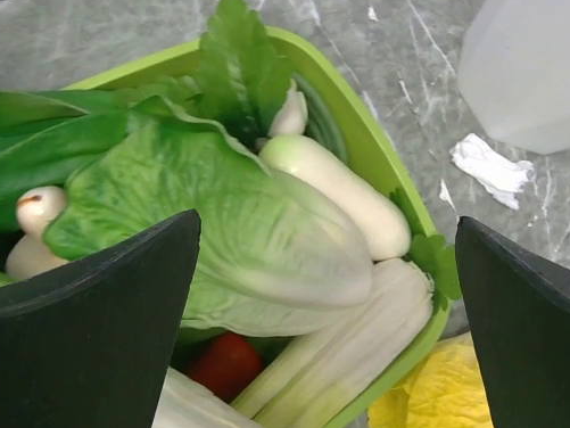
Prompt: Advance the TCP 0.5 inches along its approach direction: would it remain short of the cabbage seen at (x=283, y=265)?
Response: Yes.

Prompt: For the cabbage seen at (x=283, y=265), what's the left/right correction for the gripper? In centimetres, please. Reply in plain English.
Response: The horizontal offset in the image from the tool tip to the cabbage seen at (x=283, y=265) is 2.6 centimetres to the left.

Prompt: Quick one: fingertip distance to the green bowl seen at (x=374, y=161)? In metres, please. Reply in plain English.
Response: Right now, the green bowl seen at (x=374, y=161) is 0.199 metres from the gripper tips.

